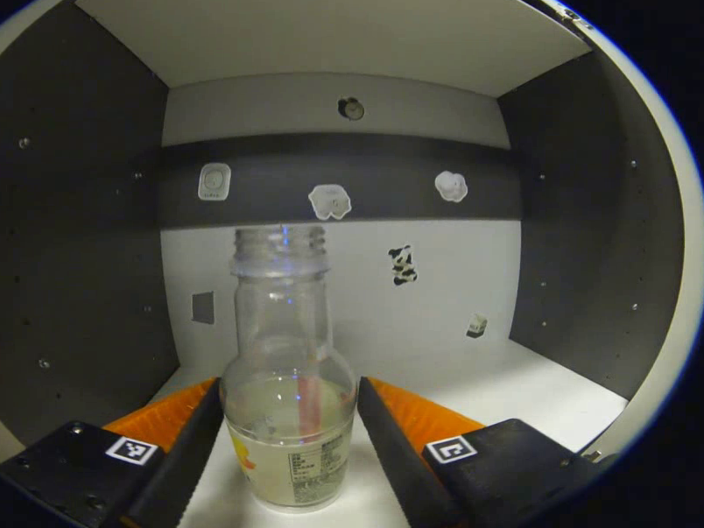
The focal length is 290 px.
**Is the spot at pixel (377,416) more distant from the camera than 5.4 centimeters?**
yes

